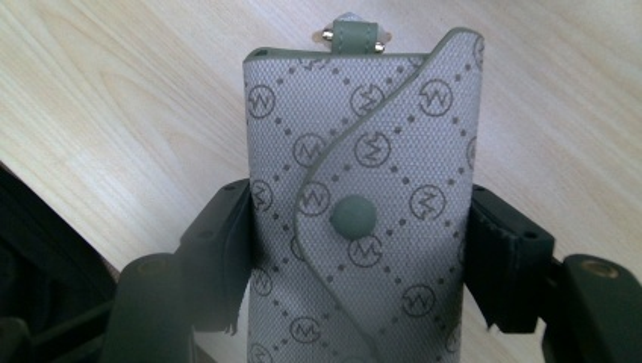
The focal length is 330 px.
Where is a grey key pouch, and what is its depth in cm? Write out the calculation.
Pixel: (362, 115)
Edge pixels: (252, 192), (470, 192)
Size in pixels = 470 - 252 = 218 px
Physical size ≈ 5.2 cm
Distance = focal length * physical size / size in pixels = 330 * 5.2 / 218 = 7.9 cm
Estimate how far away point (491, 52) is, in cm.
13.9
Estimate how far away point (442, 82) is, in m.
0.069
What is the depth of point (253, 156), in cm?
7.8
